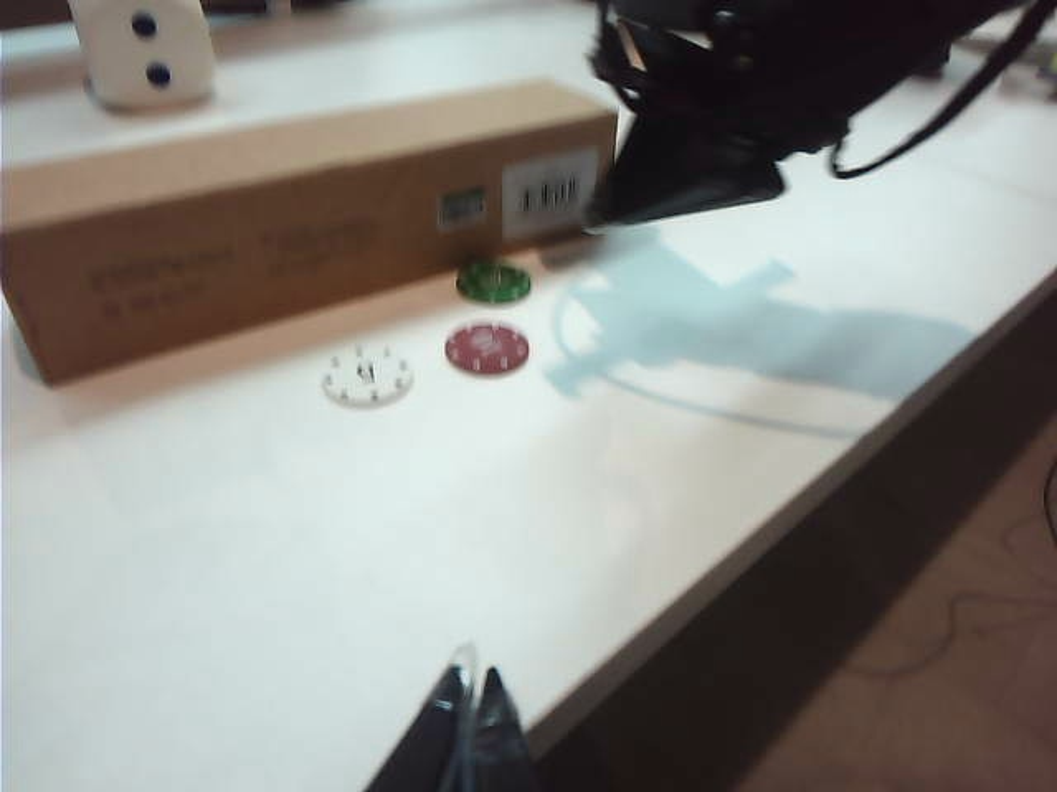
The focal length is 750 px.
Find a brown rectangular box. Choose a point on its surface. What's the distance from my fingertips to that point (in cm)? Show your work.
Where the fingertips would meet: at (469, 698), depth ≈ 9.5 cm
Brown rectangular box: at (248, 183), depth ≈ 30.9 cm
Forward = object depth - fingertip depth = 30.9 - 9.5 = 21.4 cm
Right of the fingertips ≈ -11.1 cm
Down from the fingertips ≈ -12.6 cm
Distance = √(forward² + right² + down²) = √(21.4² + (-11.1)² + (-12.6)²) = 27.2 cm
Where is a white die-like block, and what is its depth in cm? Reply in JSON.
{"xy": [147, 48], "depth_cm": 51.5}
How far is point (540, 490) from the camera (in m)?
0.274
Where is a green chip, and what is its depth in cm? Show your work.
Position in the image: (494, 281)
Opposite edges: (456, 282), (530, 282)
Apparent span = 530 - 456 = 74 px
Actual span ≈ 3.8 cm
Distance from the camera = focal length · actual span / apparent span = 750 · 3.8 / 74 = 38.5 cm
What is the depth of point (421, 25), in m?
0.755
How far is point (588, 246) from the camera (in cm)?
42.0
